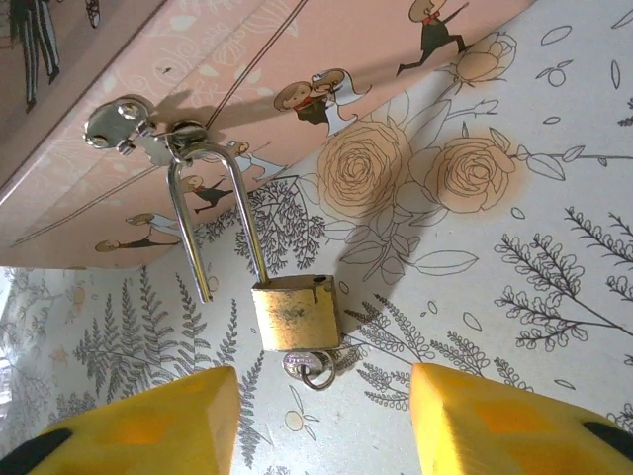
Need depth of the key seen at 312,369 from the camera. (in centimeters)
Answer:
14.9 centimeters
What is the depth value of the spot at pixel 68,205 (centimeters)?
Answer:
13.8 centimeters
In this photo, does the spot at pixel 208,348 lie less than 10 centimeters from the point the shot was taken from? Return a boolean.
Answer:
false
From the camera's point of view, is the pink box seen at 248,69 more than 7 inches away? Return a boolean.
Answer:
false
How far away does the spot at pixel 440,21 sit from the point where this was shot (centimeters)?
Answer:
11.9 centimeters
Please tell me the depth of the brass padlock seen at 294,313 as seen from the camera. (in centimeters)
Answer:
13.7 centimeters
